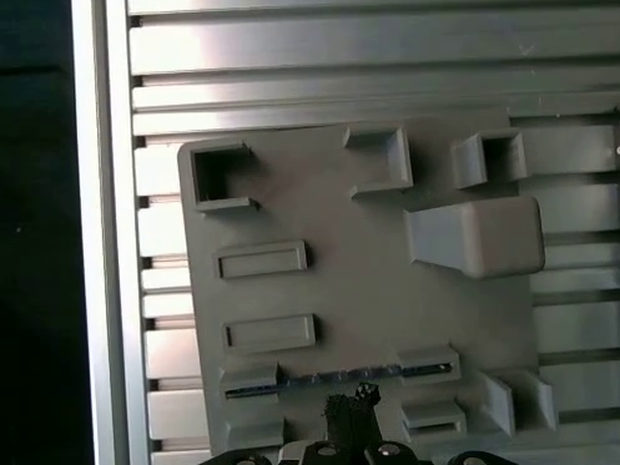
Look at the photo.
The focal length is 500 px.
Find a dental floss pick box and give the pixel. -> No dental floss pick box in this image.
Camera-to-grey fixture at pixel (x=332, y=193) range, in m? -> 0.315
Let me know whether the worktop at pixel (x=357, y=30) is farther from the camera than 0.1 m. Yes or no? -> Yes.
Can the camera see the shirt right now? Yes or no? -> No.
